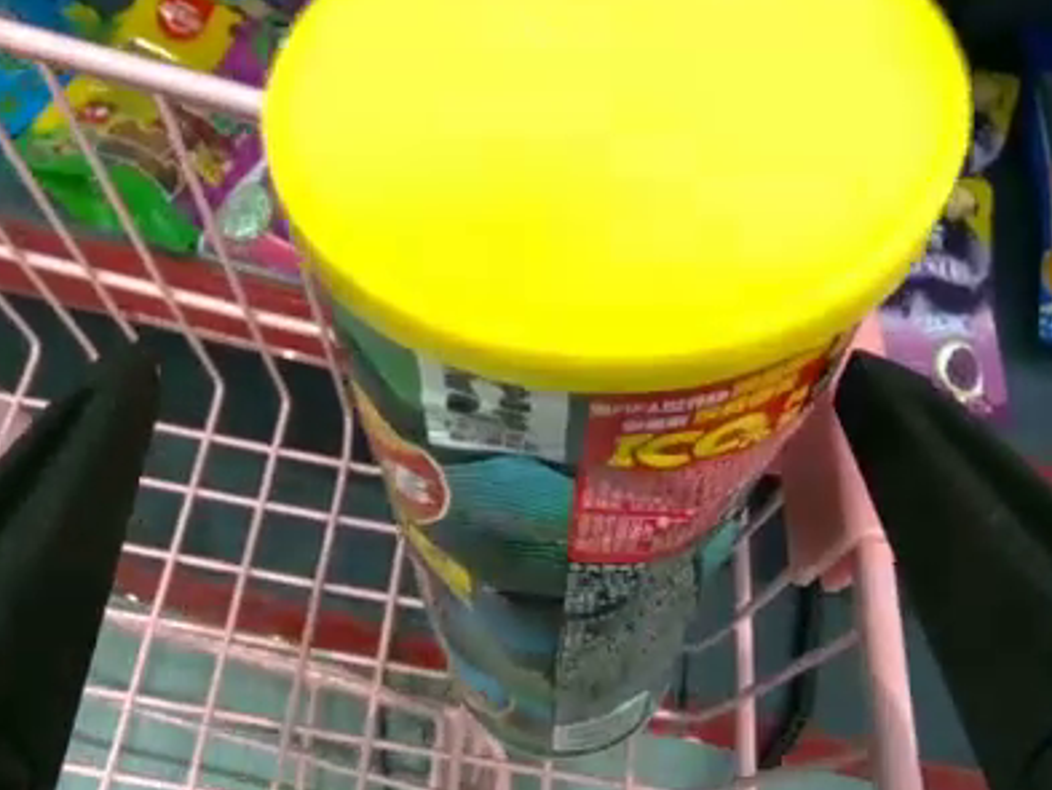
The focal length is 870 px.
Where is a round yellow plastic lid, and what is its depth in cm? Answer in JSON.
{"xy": [619, 116], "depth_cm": 8.4}
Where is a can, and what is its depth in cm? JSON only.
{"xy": [614, 199], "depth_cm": 8.1}
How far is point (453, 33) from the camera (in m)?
0.091
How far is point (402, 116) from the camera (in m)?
0.087
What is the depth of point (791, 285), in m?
0.075
